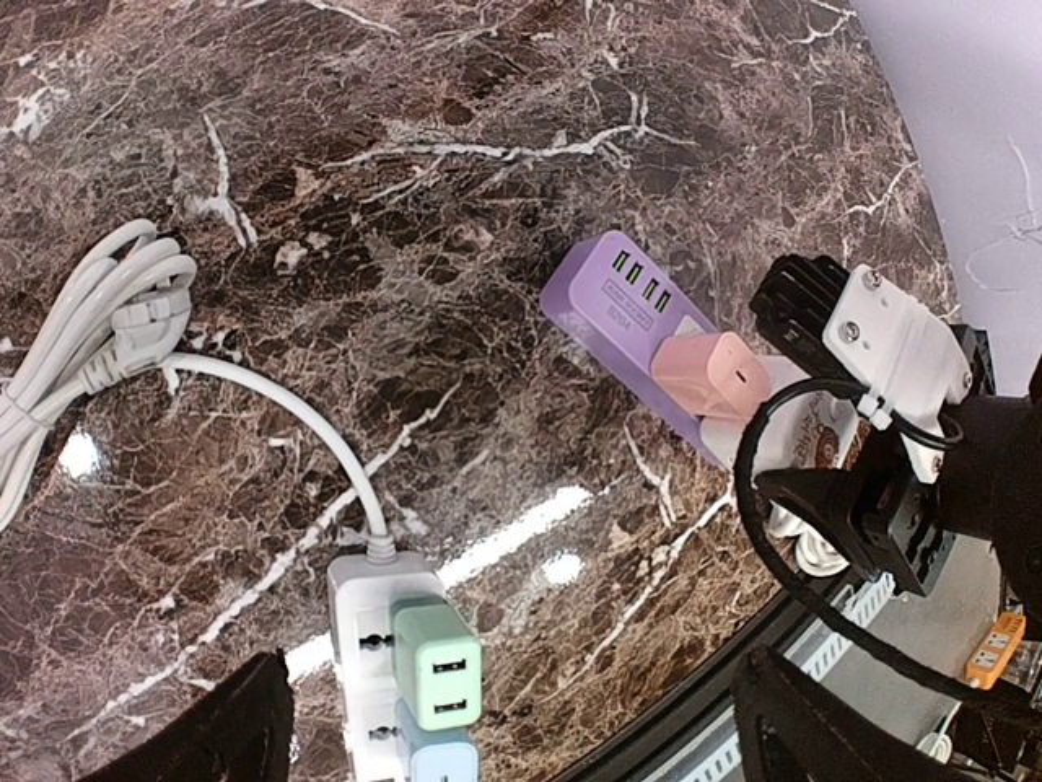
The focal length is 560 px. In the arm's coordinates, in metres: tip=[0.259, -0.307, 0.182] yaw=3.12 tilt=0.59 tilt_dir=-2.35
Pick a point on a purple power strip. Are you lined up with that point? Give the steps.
Purple power strip: at (609, 297)
Where the gripper would land: (368, 516)
Gap right in the picture ≈ 0.112 m
Gap up in the picture ≈ 0.098 m
Picture right, in the arm's axes = (cos(yaw), sin(yaw)) = (cos(3.12), sin(3.12)) = (-1.000, 0.022)
Picture up, in the arm's axes = (-sin(yaw), cos(yaw)) = (-0.022, -1.000)
Move = gap right × picture right + gap up × picture up = 0.112 × (-1.000, 0.022) + 0.098 × (-0.022, -1.000) = (-0.114, -0.096) m
New position = tip + move = (0.259, -0.307) + (-0.114, -0.096) = (0.145, -0.403) m
Length of the move = √((-0.114)² + (-0.096)²) = 0.149 m
Lined up (within 0.02 m)? 0.149 ≥ 0.02, so no
